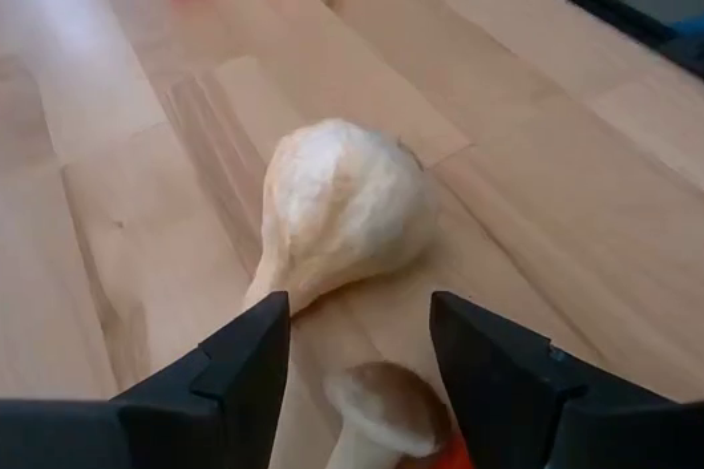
Input: In gripper coordinates, how is the brown mushroom located at [389, 405] offset from the fingertips in millimeters?
Output: right: 6, down: 17, back: 12
Input: In gripper coordinates, how is the white garlic bulb offset from the fingertips in millimeters?
Output: left: 4, up: 23, forward: 10
